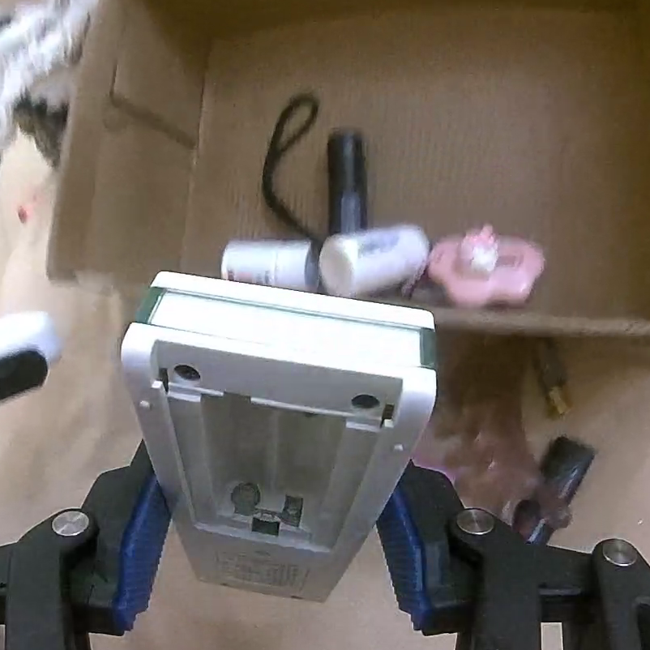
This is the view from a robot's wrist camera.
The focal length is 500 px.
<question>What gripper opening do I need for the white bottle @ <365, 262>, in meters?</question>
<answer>0.028 m</answer>
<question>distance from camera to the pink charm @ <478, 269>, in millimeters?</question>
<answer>206 mm</answer>
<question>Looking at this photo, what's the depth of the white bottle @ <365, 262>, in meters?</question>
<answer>0.214 m</answer>
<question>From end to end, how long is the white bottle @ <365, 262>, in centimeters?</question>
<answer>4.9 cm</answer>
